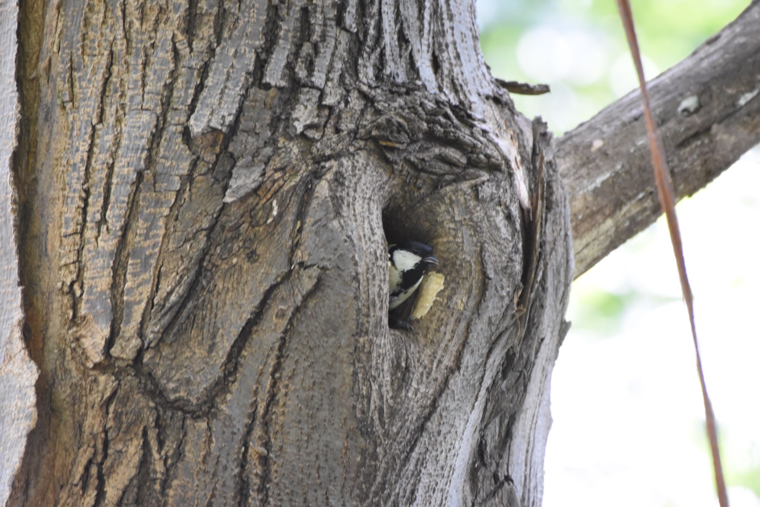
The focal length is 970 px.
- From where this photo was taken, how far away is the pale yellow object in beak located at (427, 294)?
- The camera is 46.1 centimetres from the pale yellow object in beak located at (427, 294).
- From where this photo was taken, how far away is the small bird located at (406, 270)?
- The camera is 59.1 centimetres from the small bird located at (406, 270).
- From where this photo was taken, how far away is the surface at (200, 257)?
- The camera is 41.2 centimetres from the surface at (200, 257).
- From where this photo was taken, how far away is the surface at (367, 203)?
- The camera is 43.2 centimetres from the surface at (367, 203).
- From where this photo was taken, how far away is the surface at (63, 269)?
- The camera is 40.6 centimetres from the surface at (63, 269).
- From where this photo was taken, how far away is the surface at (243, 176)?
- The camera is 41.9 centimetres from the surface at (243, 176).
